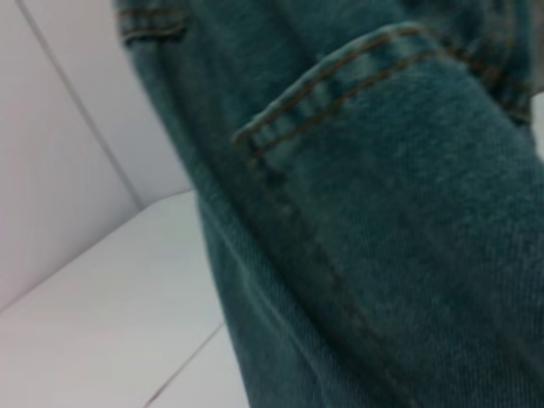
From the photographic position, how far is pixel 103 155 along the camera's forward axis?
1.040m

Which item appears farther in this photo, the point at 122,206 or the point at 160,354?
the point at 122,206

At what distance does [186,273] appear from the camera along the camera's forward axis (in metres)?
0.613

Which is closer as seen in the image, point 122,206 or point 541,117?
point 541,117

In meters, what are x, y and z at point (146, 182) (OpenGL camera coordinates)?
(-0.245, 0.049, -1.060)

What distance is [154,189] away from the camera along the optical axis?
1064 mm

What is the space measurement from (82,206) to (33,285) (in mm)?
168

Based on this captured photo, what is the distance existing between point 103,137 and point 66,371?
60.6cm

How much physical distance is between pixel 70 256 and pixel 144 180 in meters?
0.206

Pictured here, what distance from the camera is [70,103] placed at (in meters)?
0.999

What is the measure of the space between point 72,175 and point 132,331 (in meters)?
0.540

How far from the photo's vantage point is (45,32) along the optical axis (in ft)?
3.019

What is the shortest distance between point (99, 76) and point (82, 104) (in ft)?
0.299

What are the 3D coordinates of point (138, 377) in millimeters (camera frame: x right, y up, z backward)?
(-107, -144, -438)

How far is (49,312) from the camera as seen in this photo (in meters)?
0.744

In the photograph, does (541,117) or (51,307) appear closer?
(541,117)

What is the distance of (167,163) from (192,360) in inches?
25.11

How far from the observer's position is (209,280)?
21.89 inches

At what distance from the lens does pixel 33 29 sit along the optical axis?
0.919m

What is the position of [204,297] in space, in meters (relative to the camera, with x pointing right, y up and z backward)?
(-0.063, -0.092, -0.523)

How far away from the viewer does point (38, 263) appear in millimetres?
925

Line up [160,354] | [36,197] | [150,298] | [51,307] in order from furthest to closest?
1. [36,197]
2. [51,307]
3. [150,298]
4. [160,354]

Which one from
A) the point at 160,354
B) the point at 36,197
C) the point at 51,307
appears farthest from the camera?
the point at 36,197
